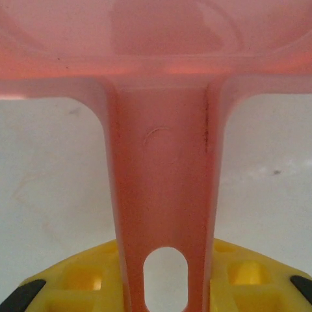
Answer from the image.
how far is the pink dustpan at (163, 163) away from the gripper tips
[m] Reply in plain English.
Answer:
0.045 m.
